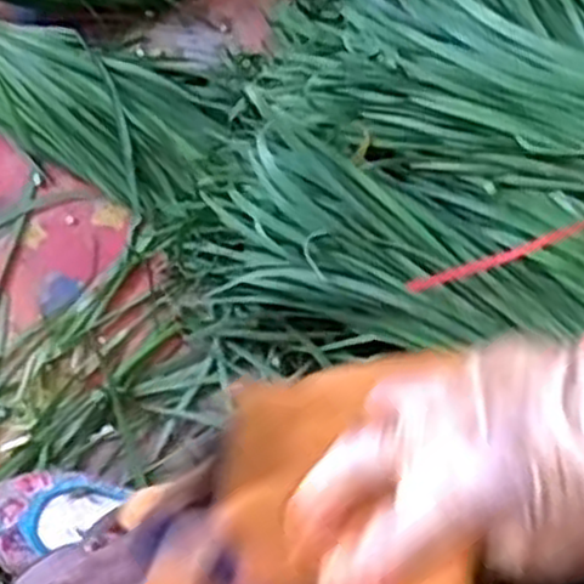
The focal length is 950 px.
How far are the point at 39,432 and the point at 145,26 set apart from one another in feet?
1.535

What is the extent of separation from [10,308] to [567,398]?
2.274 feet

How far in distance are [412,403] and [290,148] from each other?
1.540ft

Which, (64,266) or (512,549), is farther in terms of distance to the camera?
(64,266)

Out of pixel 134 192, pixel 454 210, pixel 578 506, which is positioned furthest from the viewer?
pixel 134 192

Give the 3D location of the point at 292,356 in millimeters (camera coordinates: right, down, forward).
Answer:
(0, 59, 878)

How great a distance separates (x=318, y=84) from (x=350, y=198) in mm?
125

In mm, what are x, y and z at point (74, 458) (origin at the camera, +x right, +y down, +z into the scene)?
(-195, 150, 846)

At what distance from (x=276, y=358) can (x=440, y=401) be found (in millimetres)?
548

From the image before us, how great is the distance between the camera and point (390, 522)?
1.058ft

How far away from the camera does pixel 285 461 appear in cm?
38.1

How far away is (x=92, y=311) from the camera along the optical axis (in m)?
0.898

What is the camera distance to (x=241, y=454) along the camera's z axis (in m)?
0.383

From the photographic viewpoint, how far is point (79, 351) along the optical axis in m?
0.883

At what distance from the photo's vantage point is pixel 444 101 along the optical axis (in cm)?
78.5

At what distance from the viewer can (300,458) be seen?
0.382 metres

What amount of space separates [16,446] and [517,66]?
54.1cm

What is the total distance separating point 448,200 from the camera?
2.601ft

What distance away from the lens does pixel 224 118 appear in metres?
0.930

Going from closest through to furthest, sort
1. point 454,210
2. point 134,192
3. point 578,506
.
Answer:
point 578,506 < point 454,210 < point 134,192

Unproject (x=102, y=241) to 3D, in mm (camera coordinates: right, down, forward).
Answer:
(-187, -50, 931)

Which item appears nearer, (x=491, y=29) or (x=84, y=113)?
(x=491, y=29)

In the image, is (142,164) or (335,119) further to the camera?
(142,164)
